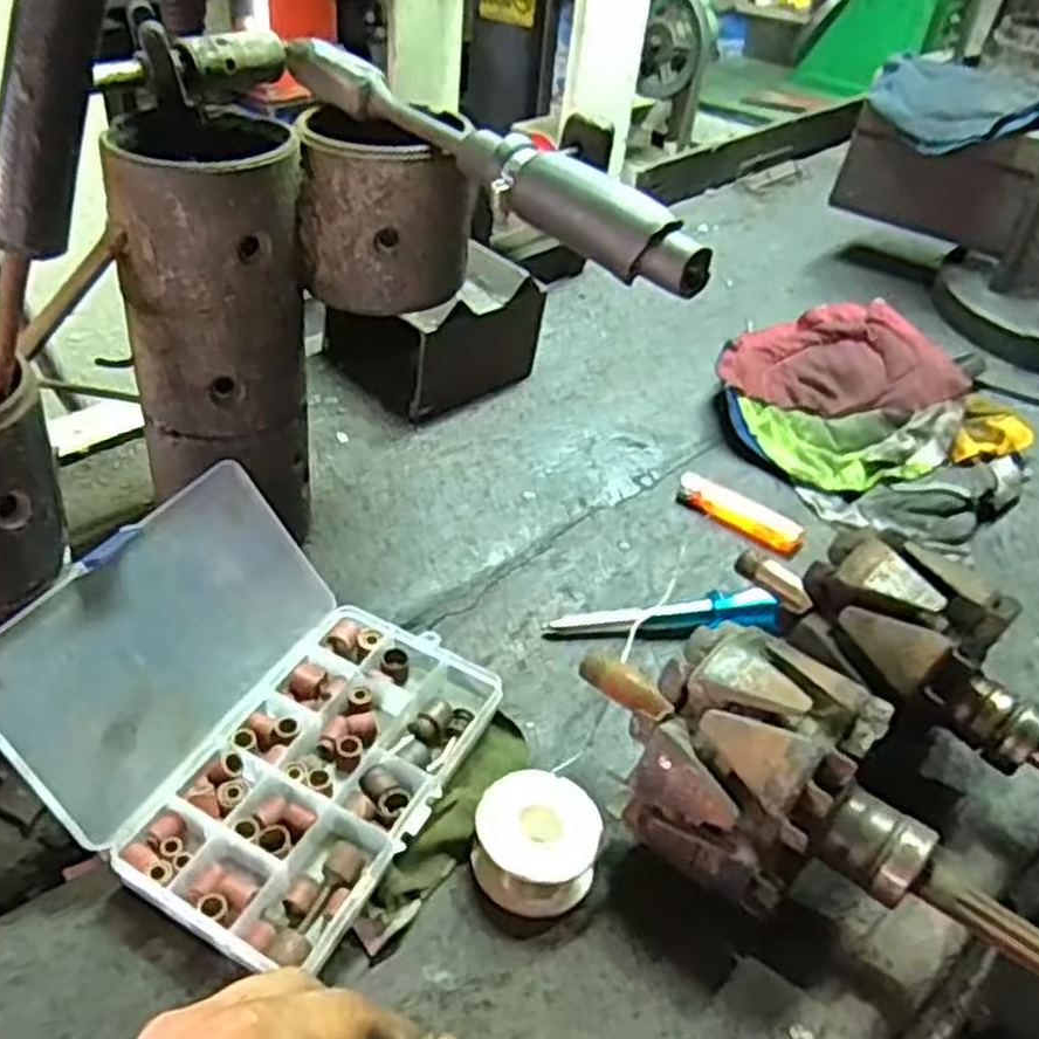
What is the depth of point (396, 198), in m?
0.435
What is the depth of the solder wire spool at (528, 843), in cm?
41.0
